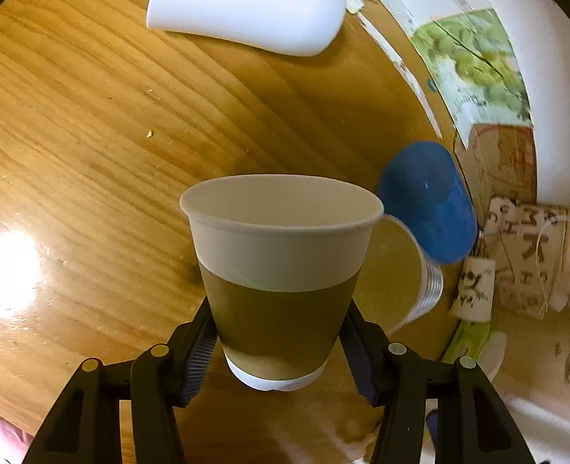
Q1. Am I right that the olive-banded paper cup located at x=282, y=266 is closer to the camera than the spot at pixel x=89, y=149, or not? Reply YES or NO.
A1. YES.

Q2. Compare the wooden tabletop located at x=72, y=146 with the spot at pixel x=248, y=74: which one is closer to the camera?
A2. The wooden tabletop located at x=72, y=146 is in front.

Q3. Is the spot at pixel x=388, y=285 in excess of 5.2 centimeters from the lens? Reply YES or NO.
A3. YES.

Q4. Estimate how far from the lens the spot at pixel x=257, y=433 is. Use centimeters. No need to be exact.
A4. Looks like 17 centimeters.

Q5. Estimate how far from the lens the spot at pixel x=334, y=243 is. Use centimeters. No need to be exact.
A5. Depth: 6 centimeters.

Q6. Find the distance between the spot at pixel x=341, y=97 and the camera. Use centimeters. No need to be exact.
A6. Somewhere near 15 centimeters.

